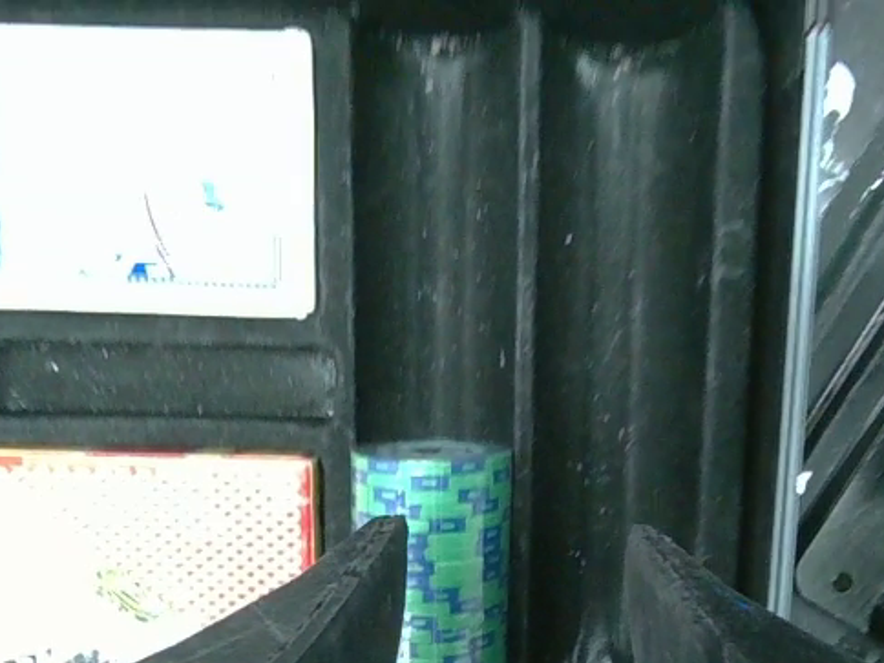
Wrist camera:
1. I need the approach-axis distance from the fingertips to the green chip roll @ (439, 483).
Approx. 2.6 cm
2. Horizontal alignment with the green chip roll @ (439, 483) requires moving which way, left or right?
Left
